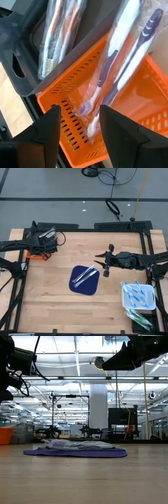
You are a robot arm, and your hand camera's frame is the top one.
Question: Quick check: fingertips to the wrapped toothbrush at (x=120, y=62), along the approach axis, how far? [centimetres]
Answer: Measured along the approach axis, the fingertips are short of the wrapped toothbrush at (x=120, y=62) by 5.6cm.

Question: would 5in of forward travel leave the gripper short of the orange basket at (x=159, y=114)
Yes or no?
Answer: no

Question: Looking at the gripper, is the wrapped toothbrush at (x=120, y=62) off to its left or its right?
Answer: Relative to the end effector, the wrapped toothbrush at (x=120, y=62) falls on the right.

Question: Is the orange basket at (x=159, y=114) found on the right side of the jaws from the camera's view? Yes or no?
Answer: yes

